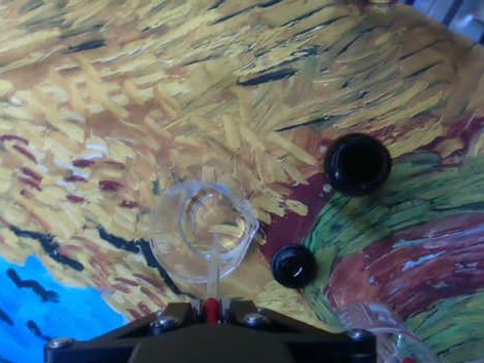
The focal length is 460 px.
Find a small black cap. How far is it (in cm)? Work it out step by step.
Pixel: (293, 267)
Edge pixels: (278, 251), (309, 282)
Size in the image = sqrt((309 - 278)^2 + (282 - 251)^2) = 44 px
True size ≈ 4.2 cm
Depth = focal length * true size / size in the image = 460 * 4.2 / 44 = 43.9 cm
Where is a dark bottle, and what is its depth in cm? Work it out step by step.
Pixel: (357, 158)
Edge pixels: (324, 164), (391, 164)
Size in the image = 391 - 324 = 67 px
True size ≈ 5.5 cm
Depth = focal length * true size / size in the image = 460 * 5.5 / 67 = 37.8 cm
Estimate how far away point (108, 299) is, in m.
0.501
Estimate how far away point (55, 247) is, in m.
0.510
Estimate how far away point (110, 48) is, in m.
0.498
